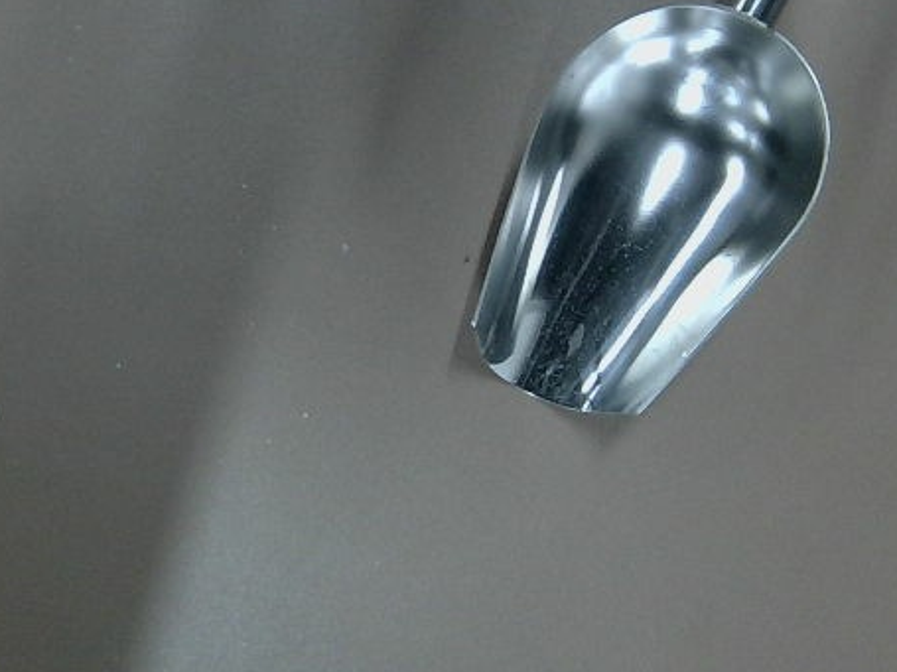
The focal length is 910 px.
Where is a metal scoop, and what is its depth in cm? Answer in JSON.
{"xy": [671, 170], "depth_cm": 31.8}
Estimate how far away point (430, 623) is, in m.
0.34
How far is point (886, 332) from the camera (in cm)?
35.2
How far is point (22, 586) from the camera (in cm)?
33.1
